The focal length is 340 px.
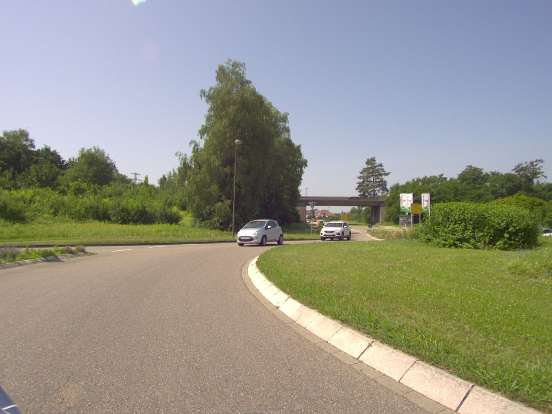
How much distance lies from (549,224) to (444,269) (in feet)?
27.0

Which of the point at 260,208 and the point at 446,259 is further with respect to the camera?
the point at 260,208

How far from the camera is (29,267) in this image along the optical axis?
10197 millimetres

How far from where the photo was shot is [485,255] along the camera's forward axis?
364 inches

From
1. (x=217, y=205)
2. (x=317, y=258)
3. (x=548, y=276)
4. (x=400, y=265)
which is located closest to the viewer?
(x=548, y=276)

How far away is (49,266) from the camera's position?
10409 millimetres

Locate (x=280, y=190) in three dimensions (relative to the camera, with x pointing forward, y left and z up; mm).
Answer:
(49373, -538, 2239)

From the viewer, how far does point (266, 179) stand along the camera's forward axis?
40.9 m

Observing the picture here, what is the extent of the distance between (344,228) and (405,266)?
73.5 ft

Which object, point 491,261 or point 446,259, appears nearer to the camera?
point 491,261

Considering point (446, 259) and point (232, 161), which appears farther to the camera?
point (232, 161)

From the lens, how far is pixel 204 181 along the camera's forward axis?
124 feet

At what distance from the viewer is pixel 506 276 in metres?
6.47

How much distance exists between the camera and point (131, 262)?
11042mm

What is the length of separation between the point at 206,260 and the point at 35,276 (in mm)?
4853

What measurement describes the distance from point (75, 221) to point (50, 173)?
16926 millimetres

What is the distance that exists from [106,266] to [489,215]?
13406 mm

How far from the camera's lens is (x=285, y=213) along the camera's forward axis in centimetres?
5076

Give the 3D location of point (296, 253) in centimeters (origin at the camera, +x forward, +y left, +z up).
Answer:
(1159, -66, -150)

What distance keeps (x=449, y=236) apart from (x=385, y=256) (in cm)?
486

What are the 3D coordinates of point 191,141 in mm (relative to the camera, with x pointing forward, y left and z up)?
(39832, 9900, 7460)

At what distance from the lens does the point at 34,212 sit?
30678mm

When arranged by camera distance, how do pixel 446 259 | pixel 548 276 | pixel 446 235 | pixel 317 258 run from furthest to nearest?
pixel 446 235
pixel 317 258
pixel 446 259
pixel 548 276
